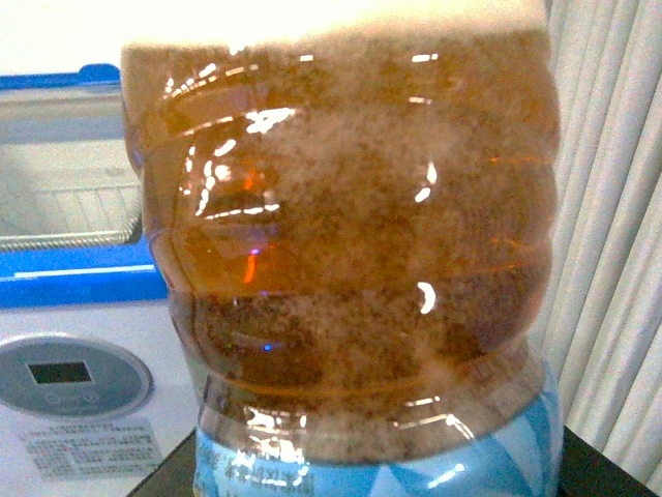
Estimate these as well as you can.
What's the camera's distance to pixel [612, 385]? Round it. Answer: Approximately 42 centimeters.
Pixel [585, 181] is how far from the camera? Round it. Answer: Approximately 43 centimeters.
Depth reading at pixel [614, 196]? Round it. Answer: 40 centimeters or so.
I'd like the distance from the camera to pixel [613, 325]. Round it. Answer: I'd say 41 centimeters.
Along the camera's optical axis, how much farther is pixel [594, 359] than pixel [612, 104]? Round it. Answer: My estimate is 6 centimeters.
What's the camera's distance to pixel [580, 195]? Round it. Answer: 44 centimeters from the camera.
